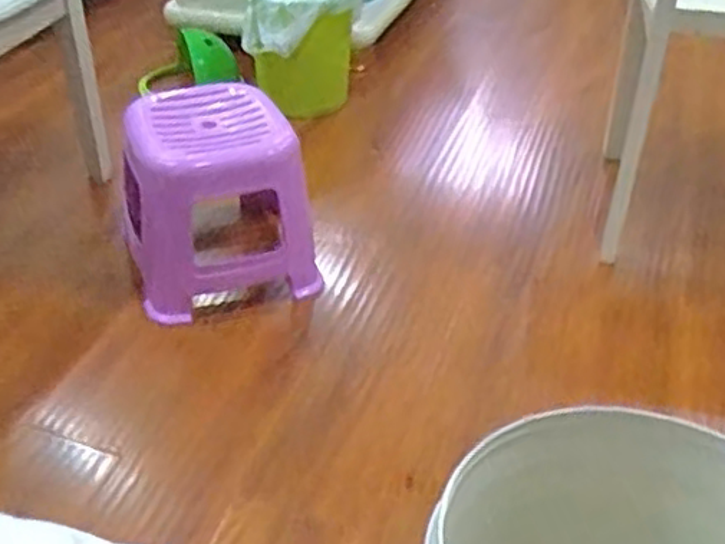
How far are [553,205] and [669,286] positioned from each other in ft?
1.060

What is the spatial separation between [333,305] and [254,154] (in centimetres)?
27.4

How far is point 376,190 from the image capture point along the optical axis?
1615 millimetres

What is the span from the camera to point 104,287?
4.640ft

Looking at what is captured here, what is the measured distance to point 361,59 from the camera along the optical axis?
2.365m

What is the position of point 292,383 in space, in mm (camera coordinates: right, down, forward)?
(-99, 158, 1213)

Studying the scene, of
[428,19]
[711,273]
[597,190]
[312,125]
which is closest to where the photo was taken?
[711,273]

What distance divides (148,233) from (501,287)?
57.9 cm

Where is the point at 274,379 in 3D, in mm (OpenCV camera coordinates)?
(-125, 154, 1227)

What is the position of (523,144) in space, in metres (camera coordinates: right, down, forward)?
(0.333, -0.266, 1.854)

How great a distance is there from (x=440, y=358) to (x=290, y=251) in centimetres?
28.1

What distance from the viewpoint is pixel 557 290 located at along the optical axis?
4.684 feet

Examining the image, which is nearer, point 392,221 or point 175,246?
point 175,246

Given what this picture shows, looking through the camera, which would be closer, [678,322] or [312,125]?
[678,322]

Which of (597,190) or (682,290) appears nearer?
(682,290)

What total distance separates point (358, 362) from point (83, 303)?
495 mm

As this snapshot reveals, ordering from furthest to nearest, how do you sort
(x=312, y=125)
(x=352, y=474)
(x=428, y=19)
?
1. (x=428, y=19)
2. (x=312, y=125)
3. (x=352, y=474)

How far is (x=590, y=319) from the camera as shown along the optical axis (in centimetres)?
136.2

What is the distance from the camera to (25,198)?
1436mm

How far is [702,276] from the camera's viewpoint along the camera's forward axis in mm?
1446

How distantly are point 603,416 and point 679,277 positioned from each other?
80.5 cm

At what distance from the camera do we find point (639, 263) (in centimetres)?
144.1

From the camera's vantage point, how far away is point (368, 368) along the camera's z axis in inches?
49.71
